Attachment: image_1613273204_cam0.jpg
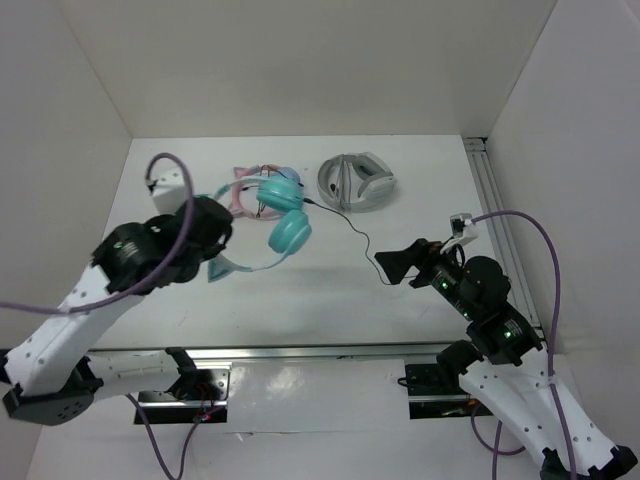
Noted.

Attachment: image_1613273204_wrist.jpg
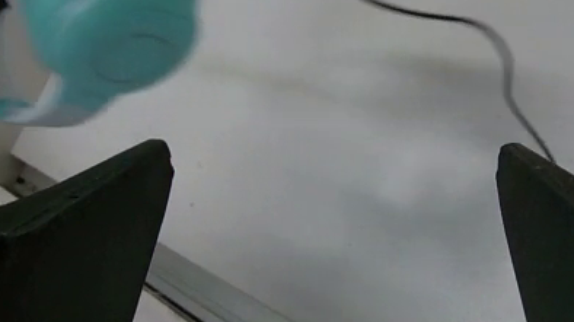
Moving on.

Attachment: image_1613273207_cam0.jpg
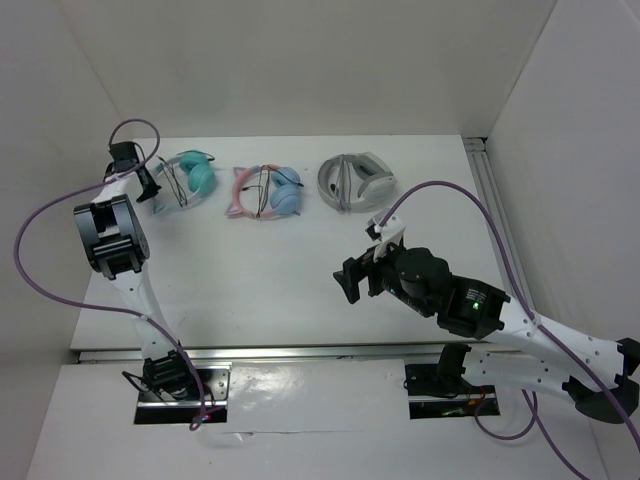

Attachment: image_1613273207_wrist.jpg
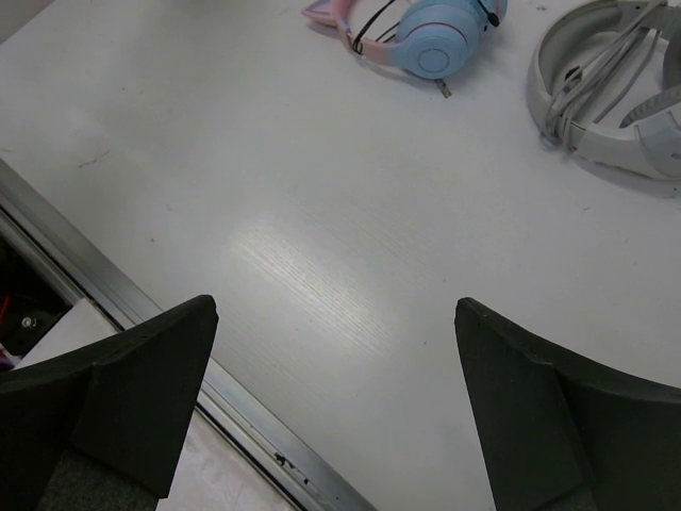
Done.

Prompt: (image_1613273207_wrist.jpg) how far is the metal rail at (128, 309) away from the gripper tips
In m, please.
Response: ~0.35 meters

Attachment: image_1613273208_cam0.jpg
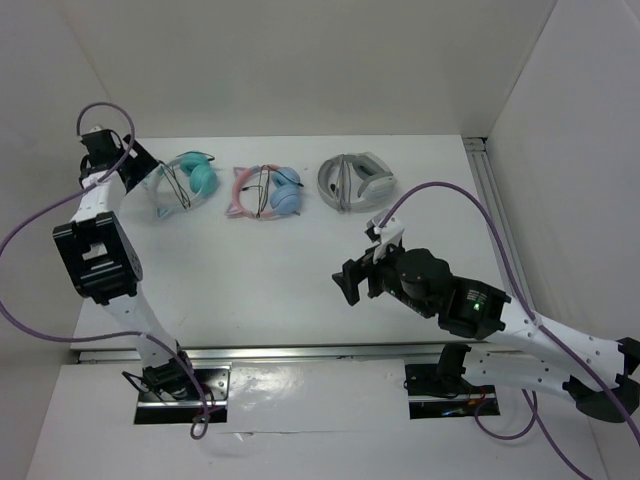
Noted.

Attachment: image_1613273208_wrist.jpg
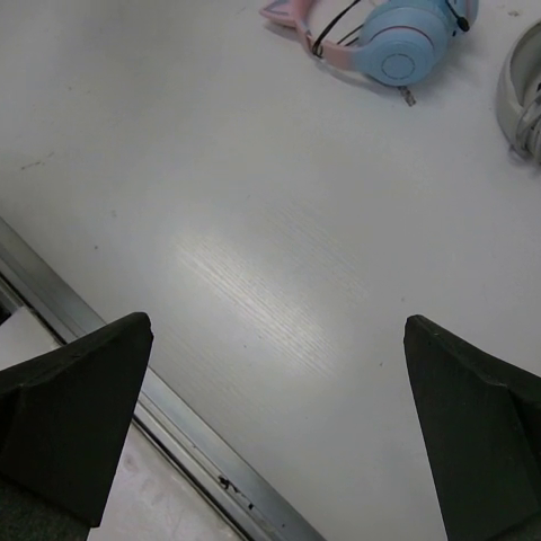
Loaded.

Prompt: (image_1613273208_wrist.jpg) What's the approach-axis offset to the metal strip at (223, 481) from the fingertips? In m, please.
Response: ~0.02 meters

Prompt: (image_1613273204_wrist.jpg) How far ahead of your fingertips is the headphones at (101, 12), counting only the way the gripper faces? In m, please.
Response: ~0.10 meters

